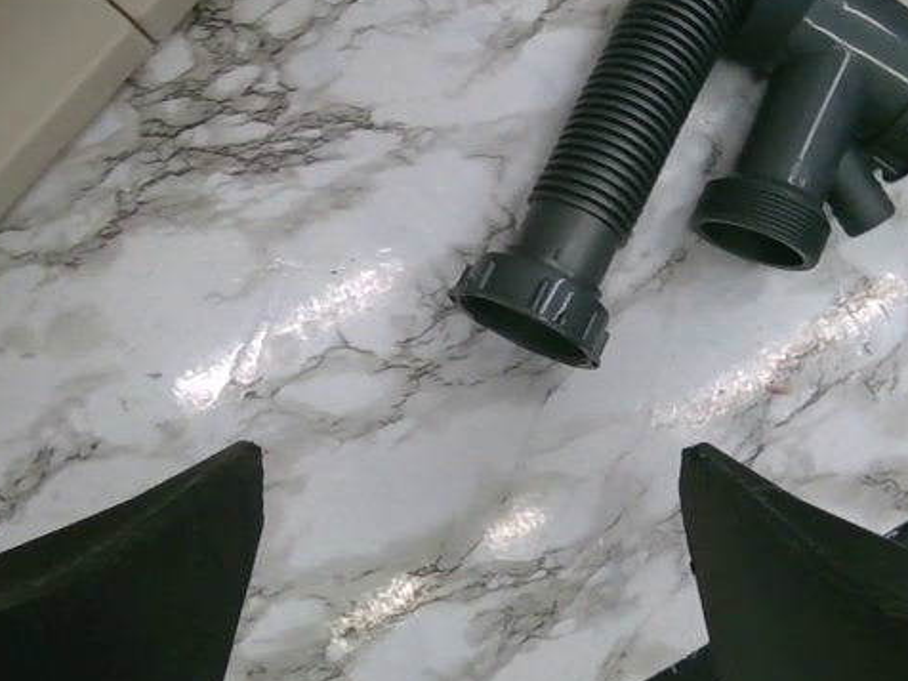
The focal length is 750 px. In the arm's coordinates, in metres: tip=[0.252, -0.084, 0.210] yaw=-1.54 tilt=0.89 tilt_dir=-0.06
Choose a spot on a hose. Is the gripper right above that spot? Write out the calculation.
Hose: at (533, 292)
Where the gripper would land: (443, 410)
Error right in the image ≈ 0.031 m
Error up in the image ≈ 0.047 m
Image right, in the arm's axes = (cos(yaw), sin(yaw)) = (cos(-1.54), sin(-1.54)) = (0.031, -1.000)
Image up, in the arm's axes = (-sin(yaw), cos(yaw)) = (1.000, 0.031)
Move = error right × image right + error up × image up = 0.031 × (0.031, -1.000) + 0.047 × (1.000, 0.031) = (0.048, -0.030) m
Target = tip + move = (0.252, -0.084) + (0.048, -0.030) = (0.300, -0.114) m
Length of the move = √(0.048² + (-0.030)²) = 0.057 m
Lined up (within 0.02 m)? 0.057 ≥ 0.02, so no
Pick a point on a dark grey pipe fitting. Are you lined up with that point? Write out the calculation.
Dark grey pipe fitting: at (872, 86)
Where the gripper would land: (443, 410)
Error right in the image ≈ 0.175 m
Error up in the image ≈ 0.136 m
Image right, in the arm's axes = (cos(yaw), sin(yaw)) = (cos(-1.54), sin(-1.54)) = (0.031, -1.000)
Image up, in the arm's axes = (-sin(yaw), cos(yaw)) = (1.000, 0.031)
Move = error right × image right + error up × image up = 0.175 × (0.031, -1.000) + 0.136 × (1.000, 0.031) = (0.141, -0.171) m
Target = tip + move = (0.252, -0.084) + (0.141, -0.171) = (0.393, -0.255) m
Length of the move = √(0.141² + (-0.171)²) = 0.222 m
Lined up (within 0.02 m)? 0.222 ≥ 0.02, so no
